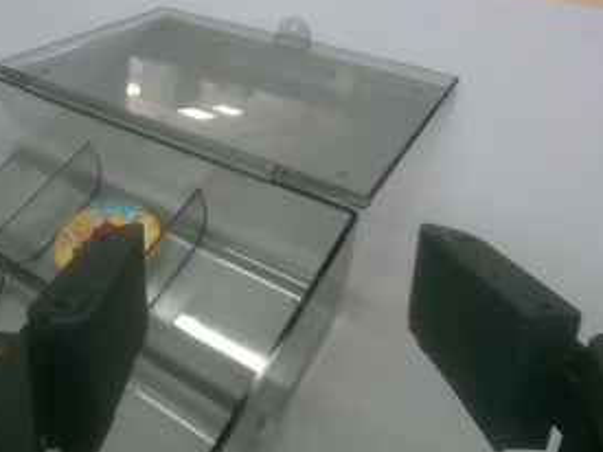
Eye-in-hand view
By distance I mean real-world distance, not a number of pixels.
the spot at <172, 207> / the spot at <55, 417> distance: 13.9 cm
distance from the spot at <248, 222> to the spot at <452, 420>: 9.5 cm
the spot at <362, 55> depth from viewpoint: 26.1 cm
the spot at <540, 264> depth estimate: 18.6 cm
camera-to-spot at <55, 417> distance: 6.4 cm
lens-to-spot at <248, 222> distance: 18.2 cm
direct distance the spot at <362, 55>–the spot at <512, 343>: 21.7 cm
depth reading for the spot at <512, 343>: 7.3 cm
